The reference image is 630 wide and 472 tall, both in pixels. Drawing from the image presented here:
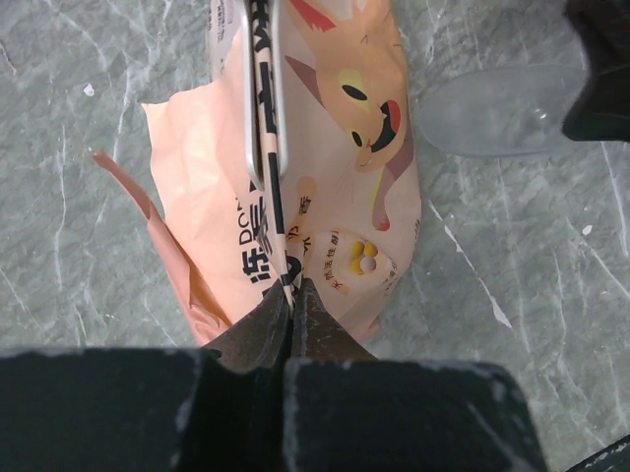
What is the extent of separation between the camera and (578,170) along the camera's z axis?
278mm

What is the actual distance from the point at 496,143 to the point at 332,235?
18.9 cm

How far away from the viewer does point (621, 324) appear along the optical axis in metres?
0.270

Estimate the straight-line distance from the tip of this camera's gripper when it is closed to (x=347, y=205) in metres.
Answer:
0.044

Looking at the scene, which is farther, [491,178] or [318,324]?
[491,178]

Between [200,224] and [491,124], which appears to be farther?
[491,124]

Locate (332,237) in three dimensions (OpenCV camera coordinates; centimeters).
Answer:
(0.8, 0.0, 16.3)

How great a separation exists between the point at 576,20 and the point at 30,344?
1.297 ft

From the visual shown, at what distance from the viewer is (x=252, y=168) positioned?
11.8 cm

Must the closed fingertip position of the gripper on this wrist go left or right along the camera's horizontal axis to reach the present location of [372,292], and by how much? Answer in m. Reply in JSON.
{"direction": "right", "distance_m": 0.034}

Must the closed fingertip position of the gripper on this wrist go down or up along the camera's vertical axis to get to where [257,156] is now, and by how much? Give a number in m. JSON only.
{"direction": "up", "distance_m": 0.043}

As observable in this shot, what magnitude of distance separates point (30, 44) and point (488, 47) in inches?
14.50

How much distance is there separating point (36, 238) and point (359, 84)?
0.284 metres

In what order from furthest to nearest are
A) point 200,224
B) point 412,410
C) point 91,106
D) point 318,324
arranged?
point 91,106 → point 200,224 → point 318,324 → point 412,410

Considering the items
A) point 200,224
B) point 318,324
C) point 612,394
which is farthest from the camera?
point 612,394

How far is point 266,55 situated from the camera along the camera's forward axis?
121 millimetres

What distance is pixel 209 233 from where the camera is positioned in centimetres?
15.8

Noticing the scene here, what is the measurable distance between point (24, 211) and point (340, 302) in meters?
0.286

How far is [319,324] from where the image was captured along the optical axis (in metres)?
0.095

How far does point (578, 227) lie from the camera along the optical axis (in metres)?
0.276

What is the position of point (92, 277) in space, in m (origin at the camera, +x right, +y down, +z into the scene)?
(-0.174, 0.031, 0.300)

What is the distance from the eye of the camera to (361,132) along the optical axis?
0.571 feet

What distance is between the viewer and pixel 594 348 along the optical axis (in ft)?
0.888

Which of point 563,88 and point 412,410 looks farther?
point 563,88

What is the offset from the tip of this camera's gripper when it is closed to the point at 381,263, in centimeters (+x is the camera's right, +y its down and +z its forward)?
(3.8, -0.6, 3.5)

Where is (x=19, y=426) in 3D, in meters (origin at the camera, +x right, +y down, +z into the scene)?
(-0.023, 0.015, 0.030)

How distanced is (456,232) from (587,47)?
0.148 m
